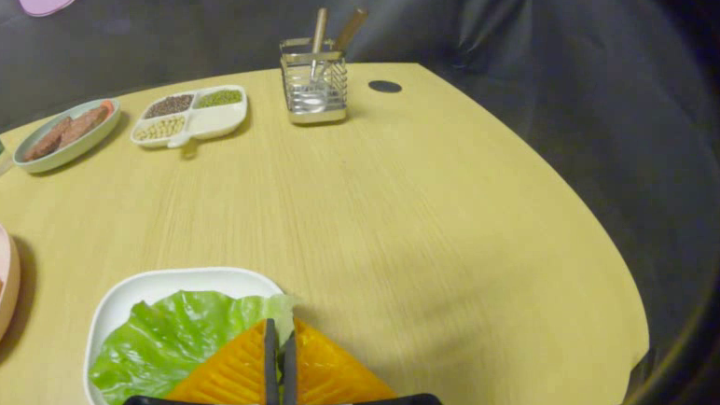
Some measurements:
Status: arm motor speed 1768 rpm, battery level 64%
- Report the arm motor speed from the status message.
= 1768 rpm
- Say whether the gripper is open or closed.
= Closed, or nearly so
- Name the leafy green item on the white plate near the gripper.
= A lettuce leaf
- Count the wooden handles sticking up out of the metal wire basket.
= There are two wooden handles.
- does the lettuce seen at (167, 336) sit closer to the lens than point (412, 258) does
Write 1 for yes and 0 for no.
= 1
